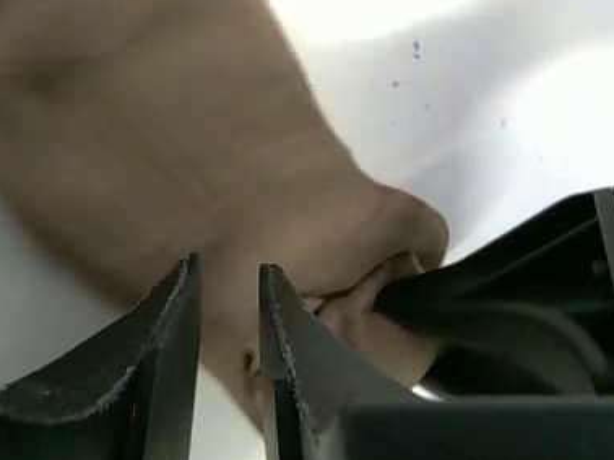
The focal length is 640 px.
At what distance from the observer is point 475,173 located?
0.908 feet

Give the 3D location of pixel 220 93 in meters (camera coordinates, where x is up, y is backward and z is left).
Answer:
(0.035, -0.160, 0.022)

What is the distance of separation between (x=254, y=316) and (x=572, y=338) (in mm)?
90

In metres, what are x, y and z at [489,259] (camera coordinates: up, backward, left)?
(-0.009, -0.208, -0.058)

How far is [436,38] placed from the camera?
0.772 ft

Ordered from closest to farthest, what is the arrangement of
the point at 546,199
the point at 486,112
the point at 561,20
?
the point at 486,112
the point at 561,20
the point at 546,199

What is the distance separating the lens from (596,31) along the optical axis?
1.102ft

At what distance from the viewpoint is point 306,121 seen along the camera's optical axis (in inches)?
7.34

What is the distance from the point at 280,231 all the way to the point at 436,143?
92 millimetres

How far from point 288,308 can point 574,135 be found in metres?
0.28

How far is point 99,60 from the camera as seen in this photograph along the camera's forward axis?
0.14 m

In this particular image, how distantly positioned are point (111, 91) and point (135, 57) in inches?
0.40

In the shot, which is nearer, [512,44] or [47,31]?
[47,31]

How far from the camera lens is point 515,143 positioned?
0.30 metres

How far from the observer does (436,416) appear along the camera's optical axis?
0.03 m

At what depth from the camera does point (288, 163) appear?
18.4 cm

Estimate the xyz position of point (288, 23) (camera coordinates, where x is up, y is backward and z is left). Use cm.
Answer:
(6.0, -18.2, 0.6)

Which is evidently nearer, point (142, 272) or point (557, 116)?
point (142, 272)

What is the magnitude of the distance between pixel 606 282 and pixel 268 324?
10.9cm

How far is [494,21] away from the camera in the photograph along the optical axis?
0.26 metres

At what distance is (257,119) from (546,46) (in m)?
0.19

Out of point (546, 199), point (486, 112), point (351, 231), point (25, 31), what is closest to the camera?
point (25, 31)

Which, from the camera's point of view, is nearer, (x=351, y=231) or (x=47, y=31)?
(x=47, y=31)
